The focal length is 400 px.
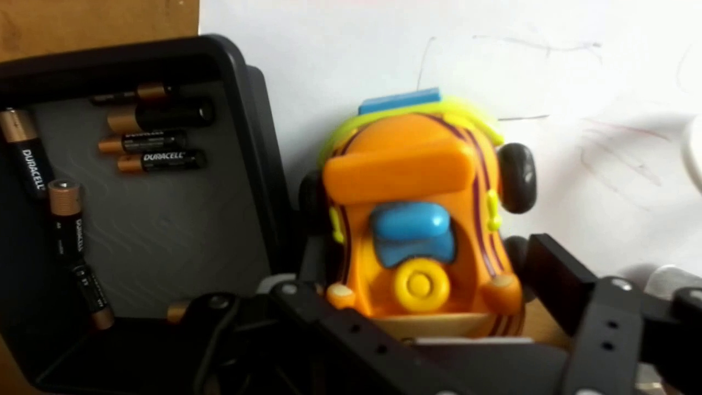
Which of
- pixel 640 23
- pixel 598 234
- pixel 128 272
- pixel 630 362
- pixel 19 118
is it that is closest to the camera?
pixel 630 362

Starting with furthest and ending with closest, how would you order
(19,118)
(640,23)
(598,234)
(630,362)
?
(19,118), (598,234), (640,23), (630,362)

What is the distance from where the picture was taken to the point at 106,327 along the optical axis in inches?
10.18

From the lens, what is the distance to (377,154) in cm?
13.0

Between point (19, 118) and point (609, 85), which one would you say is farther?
point (19, 118)

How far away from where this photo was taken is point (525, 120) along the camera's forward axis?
17.3 centimetres

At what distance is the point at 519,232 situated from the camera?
0.192 m

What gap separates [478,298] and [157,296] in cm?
20.2

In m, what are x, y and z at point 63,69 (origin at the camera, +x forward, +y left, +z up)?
(0.150, 0.108, 0.049)

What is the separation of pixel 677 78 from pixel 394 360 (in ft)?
0.522

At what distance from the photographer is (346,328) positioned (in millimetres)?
92

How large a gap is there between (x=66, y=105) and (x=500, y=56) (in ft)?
0.697

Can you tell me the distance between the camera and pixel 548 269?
14.7 cm

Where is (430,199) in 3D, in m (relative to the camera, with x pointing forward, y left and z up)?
(0.134, -0.026, 0.000)

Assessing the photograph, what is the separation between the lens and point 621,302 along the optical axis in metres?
0.109

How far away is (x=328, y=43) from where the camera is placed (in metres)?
0.178

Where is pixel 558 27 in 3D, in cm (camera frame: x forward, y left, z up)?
(15.7, -8.0, 6.8)

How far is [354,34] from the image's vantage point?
174 millimetres

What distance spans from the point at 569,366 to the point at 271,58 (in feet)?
0.544

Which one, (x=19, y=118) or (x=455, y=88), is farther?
(x=19, y=118)

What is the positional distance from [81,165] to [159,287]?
0.273ft

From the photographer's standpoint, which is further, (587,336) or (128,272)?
(128,272)

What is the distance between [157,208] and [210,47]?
12.3cm
